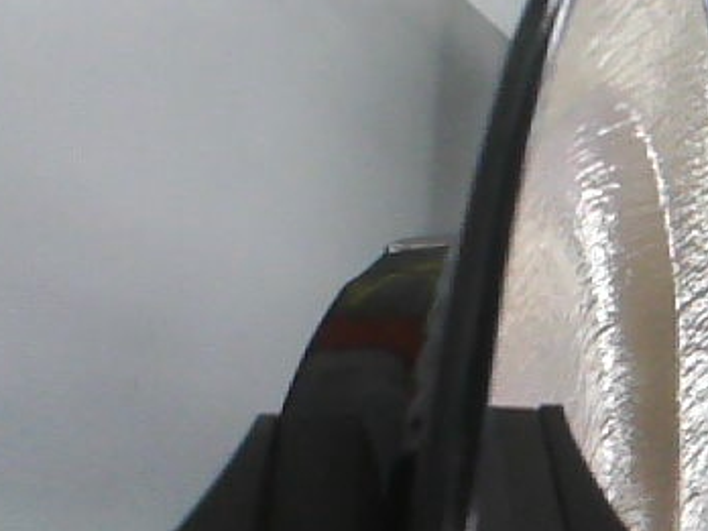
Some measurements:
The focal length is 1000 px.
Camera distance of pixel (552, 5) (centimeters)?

Approx. 12.3 cm.

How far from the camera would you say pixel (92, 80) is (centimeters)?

Approx. 131.4 cm.

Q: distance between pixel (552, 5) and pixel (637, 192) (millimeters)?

Approx. 103 mm.

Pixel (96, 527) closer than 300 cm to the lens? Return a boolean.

True

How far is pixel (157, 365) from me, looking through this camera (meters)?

Approx. 1.423 m.

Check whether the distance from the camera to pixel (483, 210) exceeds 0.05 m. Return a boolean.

True

